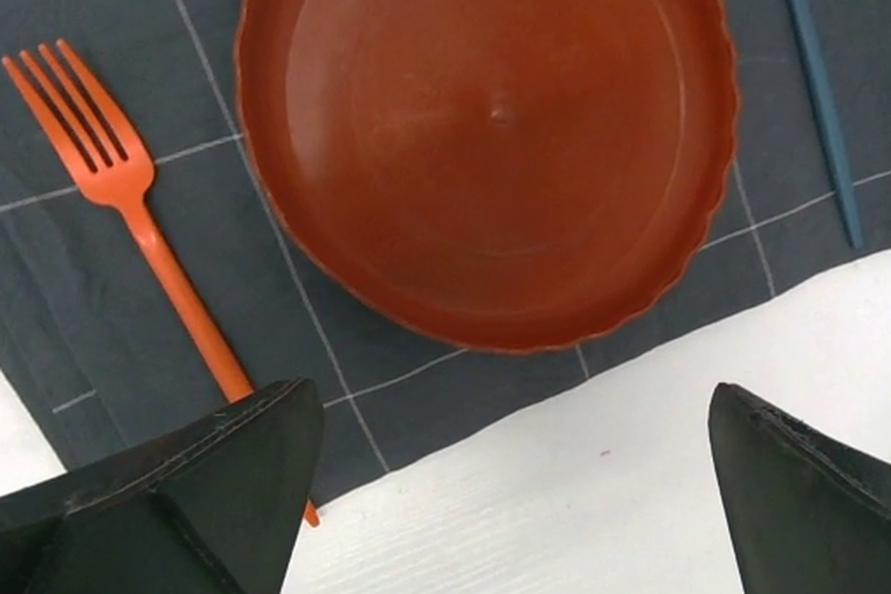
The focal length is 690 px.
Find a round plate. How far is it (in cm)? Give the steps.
Position in the image: (488, 102)
Edge pixels: (243, 121), (734, 121)
Span in the image = 734 - 243 = 491 px
Real span ≈ 17.2 cm
Distance from the camera = focal length × real span / span in the image = 690 × 17.2 / 491 = 24.2 cm
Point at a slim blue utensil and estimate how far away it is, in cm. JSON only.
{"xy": [815, 75], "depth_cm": 27.5}
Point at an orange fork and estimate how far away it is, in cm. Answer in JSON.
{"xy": [100, 149], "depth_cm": 21.0}
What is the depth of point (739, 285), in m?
0.285
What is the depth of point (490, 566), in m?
0.289
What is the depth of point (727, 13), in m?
0.264
